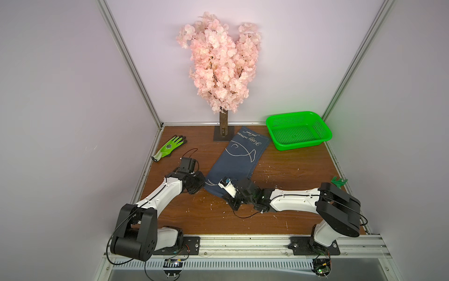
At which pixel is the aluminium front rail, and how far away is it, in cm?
(273, 247), 76.0 cm
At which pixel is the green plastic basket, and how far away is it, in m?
(296, 130), 1.190 m
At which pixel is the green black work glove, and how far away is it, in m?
(177, 140), 1.115 m
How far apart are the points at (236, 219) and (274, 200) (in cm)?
31.7
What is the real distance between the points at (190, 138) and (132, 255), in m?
0.795
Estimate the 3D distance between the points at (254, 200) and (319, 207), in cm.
24.6
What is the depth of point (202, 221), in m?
0.824
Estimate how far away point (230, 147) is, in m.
1.098
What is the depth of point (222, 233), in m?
0.783
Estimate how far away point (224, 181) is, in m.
0.725
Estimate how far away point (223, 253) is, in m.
0.740
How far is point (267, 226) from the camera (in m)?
0.800
